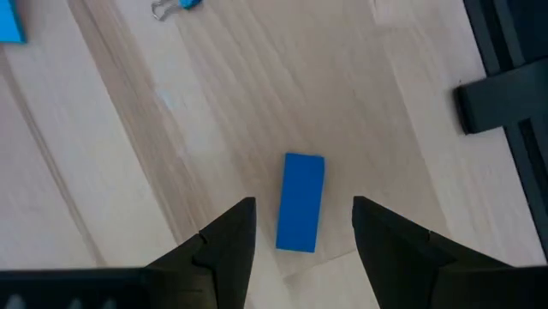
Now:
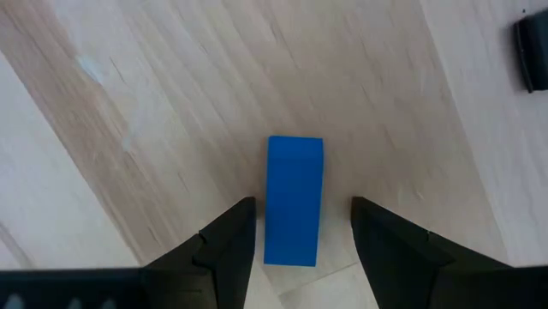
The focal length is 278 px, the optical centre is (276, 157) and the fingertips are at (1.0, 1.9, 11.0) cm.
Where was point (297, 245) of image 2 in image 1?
[301, 234]
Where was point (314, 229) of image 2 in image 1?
[315, 222]
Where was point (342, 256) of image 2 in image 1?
[335, 245]
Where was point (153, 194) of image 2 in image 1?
[195, 190]
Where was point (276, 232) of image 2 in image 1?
[286, 220]
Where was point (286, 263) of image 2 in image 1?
[292, 248]
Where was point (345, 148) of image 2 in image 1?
[339, 164]
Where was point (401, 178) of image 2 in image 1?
[378, 186]
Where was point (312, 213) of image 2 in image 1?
[314, 206]
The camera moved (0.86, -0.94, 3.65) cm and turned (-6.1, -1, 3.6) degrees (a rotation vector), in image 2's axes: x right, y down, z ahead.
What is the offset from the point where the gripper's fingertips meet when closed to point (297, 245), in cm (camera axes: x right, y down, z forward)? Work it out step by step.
Same point in image 1: (301, 234)
Lens distortion: small
With the camera's turn undone = (301, 234) rotated by (6.1, 1, -3.6) degrees = (309, 201)
Parallax in y = 201 − 245 = -44 px
Pixels from centre = 201 − 157 = 44 px
Depth = (focal length × move down − pixels from centre × move ahead) ÷ parallax = (278 × (-0.94) − 44 × 3.65) ÷ (-44) = (-261.32 − 160.6) ÷ (-44) = -421.92 ÷ (-44) = 9.6 cm
Right of the camera = (x − centre x) × depth ÷ focal length = (297 − 276) × 9.6 ÷ 278 = 0.7 cm
Down from the camera = (y − centre y) × depth ÷ focal length = (245 − 157) × 9.6 ÷ 278 = 3.0 cm
From the fingertips = (right, down, depth) − fingertips = (0.7, 3.0, 9.6) − (1.0, 1.9, 11.0) = (-0.3, 1.1, -1.4) cm
Would closing now pinch that exact spot? yes
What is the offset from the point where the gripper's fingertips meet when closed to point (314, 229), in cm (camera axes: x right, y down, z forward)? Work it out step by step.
Same point in image 1: (315, 222)
Lens distortion: small
With the camera's turn undone = (315, 222) rotated by (6.1, 1, -3.6) degrees = (322, 189)
Parallax in y = 189 − 229 = -40 px
Pixels from centre = 189 − 157 = 32 px
Depth = (focal length × move down − pixels from centre × move ahead) ÷ parallax = (278 × (-0.94) − 32 × 3.65) ÷ (-40) = (-261.32 − 116.8) ÷ (-40) = -378.12 ÷ (-40) = 9.5 cm
Right of the camera = (x − centre x) × depth ÷ focal length = (314 − 276) × 9.5 ÷ 278 = 1.3 cm
Down from the camera = (y − centre y) × depth ÷ focal length = (229 − 157) × 9.5 ÷ 278 = 2.5 cm
From the fingertips = (right, down, depth) − fingertips = (1.3, 2.5, 9.5) − (1.0, 1.9, 11.0) = (0.3, 0.6, -1.5) cm
Would closing now pinch that exact spot? yes
